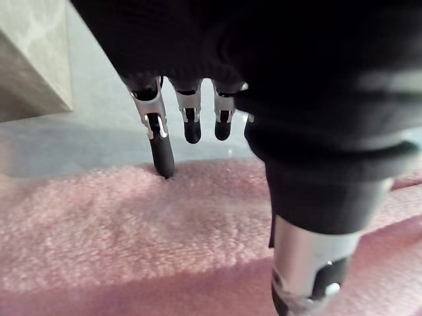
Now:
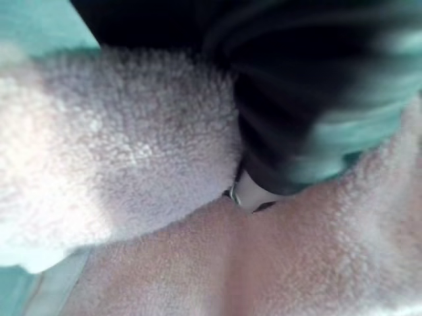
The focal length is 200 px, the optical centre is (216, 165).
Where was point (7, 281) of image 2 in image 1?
out of view
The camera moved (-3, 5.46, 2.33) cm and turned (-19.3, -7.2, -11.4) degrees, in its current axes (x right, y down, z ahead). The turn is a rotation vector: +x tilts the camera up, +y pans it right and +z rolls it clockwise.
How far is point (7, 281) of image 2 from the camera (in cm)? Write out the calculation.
In image 1: out of view, so can't triangulate
Depth by eye ≈ 9.8 cm
